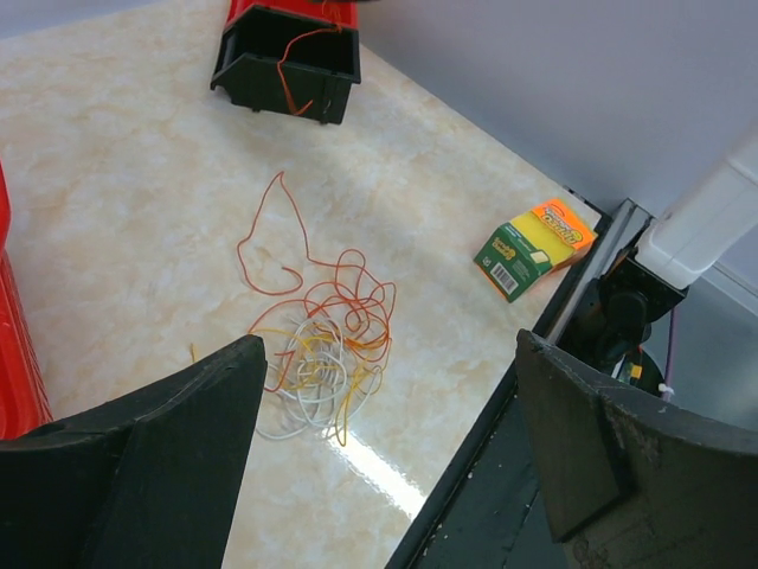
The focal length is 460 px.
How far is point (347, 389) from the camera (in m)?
0.435
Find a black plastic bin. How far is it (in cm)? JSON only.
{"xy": [258, 88], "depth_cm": 57.6}
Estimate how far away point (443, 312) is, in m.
0.514
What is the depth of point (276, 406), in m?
0.407
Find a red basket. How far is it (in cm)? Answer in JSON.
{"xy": [25, 409], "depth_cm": 14.5}
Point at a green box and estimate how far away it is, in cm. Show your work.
Position in the image: (506, 260)
Opposite edges: (490, 237), (532, 283)
Size in the image = sqrt((532 - 490)^2 + (283 - 237)^2) = 62 px
Actual size: about 6.9 cm
Depth = focal length * actual size / size in the image = 460 * 6.9 / 62 = 51.2 cm
